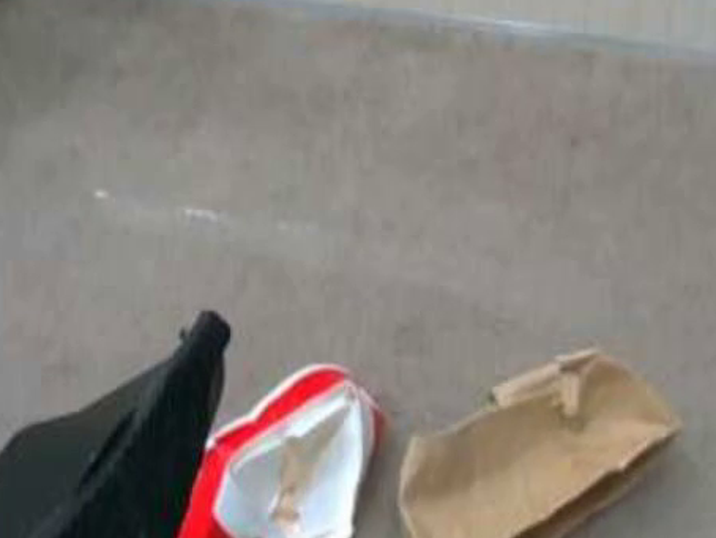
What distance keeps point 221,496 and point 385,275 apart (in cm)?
27.6

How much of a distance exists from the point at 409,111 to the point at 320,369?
0.394 metres

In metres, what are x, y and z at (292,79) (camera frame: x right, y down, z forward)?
(-0.074, -0.171, 0.998)

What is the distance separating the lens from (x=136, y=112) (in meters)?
0.959

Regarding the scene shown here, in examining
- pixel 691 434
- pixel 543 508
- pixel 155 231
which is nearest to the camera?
pixel 543 508

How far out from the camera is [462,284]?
0.700 metres

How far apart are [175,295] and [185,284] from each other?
1.4 centimetres

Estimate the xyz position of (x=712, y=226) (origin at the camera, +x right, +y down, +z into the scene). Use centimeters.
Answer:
(35.4, -3.4, 73.2)

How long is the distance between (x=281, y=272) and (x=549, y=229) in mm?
259

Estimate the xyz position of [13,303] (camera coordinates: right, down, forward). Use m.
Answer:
(-0.293, 0.026, 0.731)

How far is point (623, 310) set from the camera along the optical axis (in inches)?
25.84

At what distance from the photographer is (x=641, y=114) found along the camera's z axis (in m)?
0.893

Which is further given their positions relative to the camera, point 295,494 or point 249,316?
point 249,316

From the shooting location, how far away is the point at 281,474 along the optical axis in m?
0.504

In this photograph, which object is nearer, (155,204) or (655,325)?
(655,325)

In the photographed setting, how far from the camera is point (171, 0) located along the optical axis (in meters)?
1.182

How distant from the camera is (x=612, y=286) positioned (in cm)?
67.9

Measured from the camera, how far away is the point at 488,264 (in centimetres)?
71.6

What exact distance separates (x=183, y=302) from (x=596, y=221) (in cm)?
39.4

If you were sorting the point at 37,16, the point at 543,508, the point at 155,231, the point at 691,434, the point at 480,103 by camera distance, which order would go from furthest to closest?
the point at 37,16 > the point at 480,103 > the point at 155,231 > the point at 691,434 > the point at 543,508

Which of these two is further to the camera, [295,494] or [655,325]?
[655,325]

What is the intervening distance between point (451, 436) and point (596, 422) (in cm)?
10.8

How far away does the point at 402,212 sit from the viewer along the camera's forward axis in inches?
31.03
